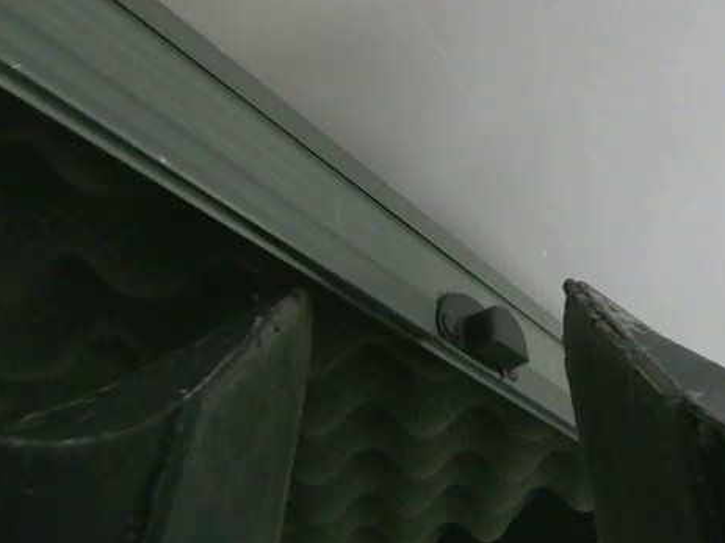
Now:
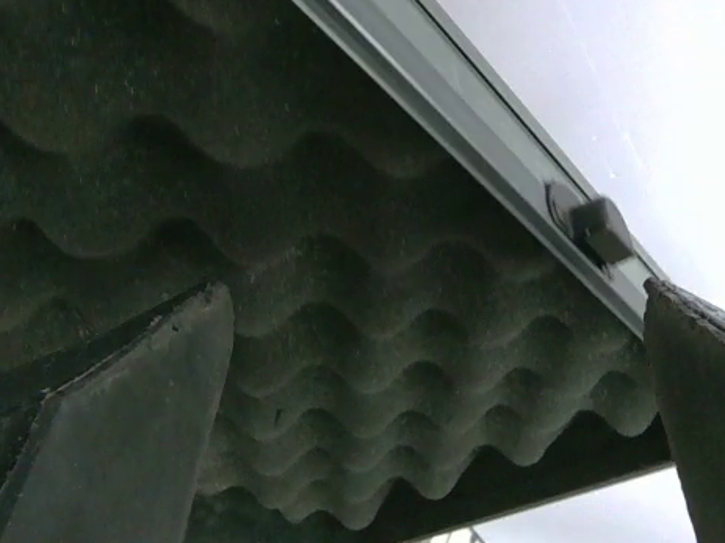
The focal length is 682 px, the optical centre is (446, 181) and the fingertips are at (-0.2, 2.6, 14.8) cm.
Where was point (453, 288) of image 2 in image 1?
[381, 385]
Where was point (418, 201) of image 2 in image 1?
[327, 313]
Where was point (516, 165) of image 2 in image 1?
[397, 284]
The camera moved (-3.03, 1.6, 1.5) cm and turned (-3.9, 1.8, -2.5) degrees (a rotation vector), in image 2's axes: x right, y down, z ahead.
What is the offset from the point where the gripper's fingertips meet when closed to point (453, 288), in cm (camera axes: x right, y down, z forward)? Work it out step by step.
In image 1: (381, 385)
Lens distortion: small
With the camera's turn undone = (381, 385) rotated by (3.9, -1.8, 2.5) degrees = (353, 333)
Disparity in x = 353 - 453 = -100 px
Pixels from centre = 353 - 446 = -93 px
Depth = (focal length · move right - pixels from centre · move ahead) / disparity = (682 · (-3.03) - (-93) · 1.5) / (-100) = (-2066.46 - (-139.5)) / (-100) = -1926.96 / (-100) = 19.3 cm
Right of the camera = (x - centre x) · depth / focal length = (453 - 446) · 19.3 / 682 = 0.2 cm
Down from the camera = (y - centre y) · depth / focal length = (288 - 181) · 19.3 / 682 = 3.0 cm
Offset = (right, down, depth) - fingertips = (0.2, 3.0, 19.3) - (-0.2, 2.6, 14.8) = (0.4, 0.4, 4.5) cm
Between the fingers? no
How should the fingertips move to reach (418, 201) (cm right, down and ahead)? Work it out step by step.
In image 1: (327, 313)
Lens distortion: small
With the camera's turn undone = (327, 313) rotated by (3.9, -1.8, 2.5) degrees = (302, 260)
Disparity in x = 302 - 418 = -116 px
Pixels from centre = 302 - 446 = -144 px
Depth = (focal length · move right - pixels from centre · move ahead) / disparity = (682 · (-3.03) - (-144) · 1.5) / (-116) = (-2066.46 - (-216)) / (-116) = -1850.46 / (-116) = 16.0 cm
Right of the camera = (x - centre x) · depth / focal length = (418 - 446) · 16.0 / 682 = -0.7 cm
Down from the camera = (y - centre y) · depth / focal length = (201 - 181) · 16.0 / 682 = 0.5 cm
Offset = (right, down, depth) - fingertips = (-0.7, 0.5, 16.0) - (-0.2, 2.6, 14.8) = (-0.5, -2.1, 1.2) cm
Between the fingers? no
